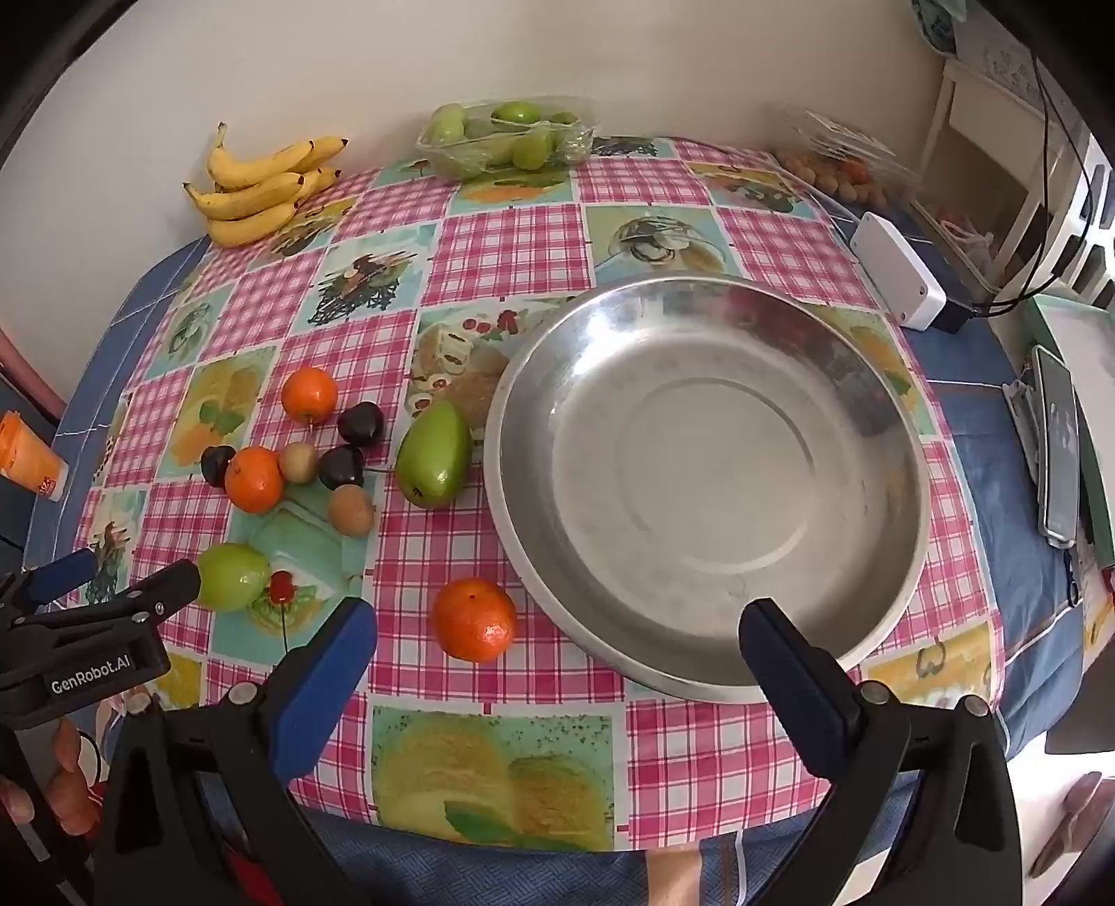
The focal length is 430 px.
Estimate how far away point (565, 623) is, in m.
0.154
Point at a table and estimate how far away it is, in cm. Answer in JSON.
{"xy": [502, 231], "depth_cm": 30.8}
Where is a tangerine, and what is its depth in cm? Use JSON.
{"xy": [474, 619], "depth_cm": 16.0}
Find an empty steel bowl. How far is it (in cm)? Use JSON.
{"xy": [708, 481], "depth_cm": 20.9}
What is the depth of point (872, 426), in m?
0.197
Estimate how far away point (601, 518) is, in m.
0.204
